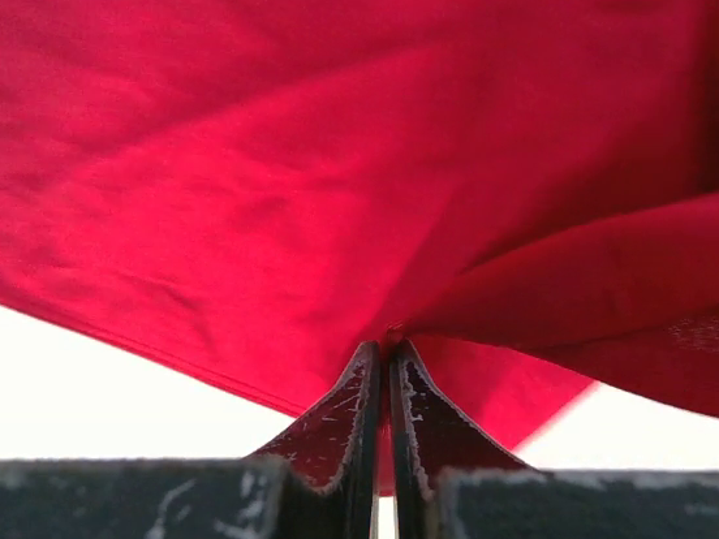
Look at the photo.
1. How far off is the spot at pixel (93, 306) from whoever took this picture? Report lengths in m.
0.249 meters.
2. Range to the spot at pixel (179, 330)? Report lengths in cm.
25.0 centimeters.
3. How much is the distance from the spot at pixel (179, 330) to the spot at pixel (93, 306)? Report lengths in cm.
3.7 centimeters.
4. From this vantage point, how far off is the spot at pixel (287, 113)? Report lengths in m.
0.195 meters.
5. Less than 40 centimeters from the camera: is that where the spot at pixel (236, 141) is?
Yep.
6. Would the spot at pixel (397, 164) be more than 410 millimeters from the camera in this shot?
Nope.
